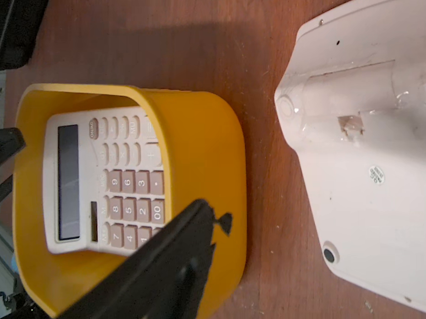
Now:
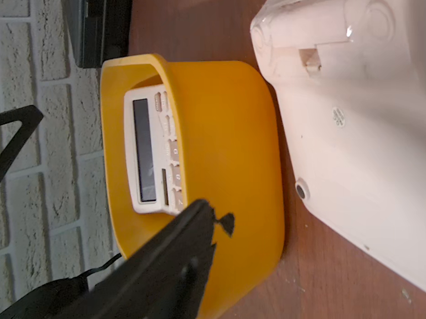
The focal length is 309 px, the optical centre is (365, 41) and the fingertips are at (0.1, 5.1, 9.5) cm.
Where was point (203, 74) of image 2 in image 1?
[182, 105]
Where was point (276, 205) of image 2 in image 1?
[242, 229]
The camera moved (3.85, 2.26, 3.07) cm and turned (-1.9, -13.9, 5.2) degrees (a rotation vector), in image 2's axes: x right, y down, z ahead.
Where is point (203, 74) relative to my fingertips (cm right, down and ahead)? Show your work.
Same point in image 1: (182, 105)
Lens distortion: small
Corrected for the turn = (182, 105) rotated by (1.9, 13.9, -5.2) degrees = (278, 100)
Parallax in x = 278 - 203 = 75 px
Pixels from centre = 278 - 365 = -87 px
Depth = (focal length · move right - pixels from centre · move ahead) / parallax = (309 · 3.85 - (-87) · 3.07) / 75 = (1189.65 - (-267.09)) / 75 = 1456.74 / 75 = 19.4 cm
Right of the camera ≈ -10.1 cm
Down from the camera ≈ 1.9 cm
Offset = (right, down, depth) - fingertips = (-10.1, 1.9, 19.4) - (0.1, 5.1, 9.5) = (-10.2, -3.2, 9.9) cm
Between the fingers? no
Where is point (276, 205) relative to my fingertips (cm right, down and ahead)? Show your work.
Same point in image 1: (242, 229)
Lens distortion: small
Corrected for the turn = (242, 229) rotated by (1.9, 13.9, -5.2) degrees = (339, 212)
Parallax in x = 339 - 276 = 63 px
Pixels from centre = 339 - 365 = -26 px
Depth = (focal length · move right - pixels from centre · move ahead) / parallax = (309 · 3.85 - (-26) · 3.07) / 63 = (1189.65 - (-79.82)) / 63 = 1269.47 / 63 = 20.2 cm
Right of the camera ≈ -5.8 cm
Down from the camera ≈ 10.0 cm
Offset = (right, down, depth) - fingertips = (-5.8, 10.0, 20.2) - (0.1, 5.1, 9.5) = (-5.9, 4.9, 10.7) cm
Between the fingers? no
